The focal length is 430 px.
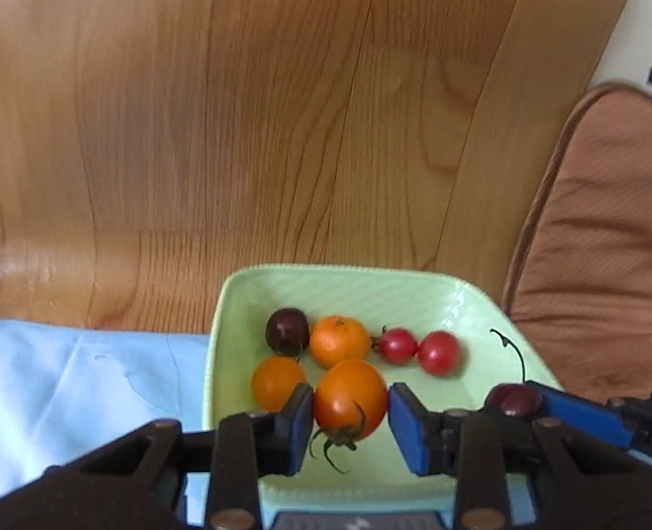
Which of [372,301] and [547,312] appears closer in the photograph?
[372,301]

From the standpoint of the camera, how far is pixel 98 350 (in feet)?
0.793

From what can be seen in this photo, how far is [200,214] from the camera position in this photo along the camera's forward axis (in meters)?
0.286

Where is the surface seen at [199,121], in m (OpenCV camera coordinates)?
(-0.080, -0.090, 0.247)

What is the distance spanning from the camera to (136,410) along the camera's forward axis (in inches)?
8.13

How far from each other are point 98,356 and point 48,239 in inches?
4.37

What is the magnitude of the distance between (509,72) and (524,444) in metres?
0.247

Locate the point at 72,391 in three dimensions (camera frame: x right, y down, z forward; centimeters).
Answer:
(-14.9, 7.0, 20.7)

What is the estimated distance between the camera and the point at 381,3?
21.2 cm

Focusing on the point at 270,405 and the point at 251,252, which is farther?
the point at 251,252

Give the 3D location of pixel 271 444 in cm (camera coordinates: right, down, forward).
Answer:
(-1.4, 4.5, 9.9)

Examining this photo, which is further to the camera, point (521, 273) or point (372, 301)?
point (521, 273)

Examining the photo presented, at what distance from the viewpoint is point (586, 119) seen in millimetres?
264

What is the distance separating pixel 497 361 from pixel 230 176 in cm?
20.7

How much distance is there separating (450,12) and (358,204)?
0.482ft

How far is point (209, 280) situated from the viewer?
30.1 centimetres

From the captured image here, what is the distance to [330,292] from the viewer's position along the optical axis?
278 millimetres

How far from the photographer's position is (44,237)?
0.901ft

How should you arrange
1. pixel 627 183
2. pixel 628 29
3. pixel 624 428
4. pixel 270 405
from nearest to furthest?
pixel 624 428 → pixel 270 405 → pixel 628 29 → pixel 627 183

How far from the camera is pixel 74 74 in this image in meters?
0.215

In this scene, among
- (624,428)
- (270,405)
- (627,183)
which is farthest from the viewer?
(627,183)

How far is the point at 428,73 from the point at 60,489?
269 millimetres

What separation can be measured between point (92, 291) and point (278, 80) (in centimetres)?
19.8
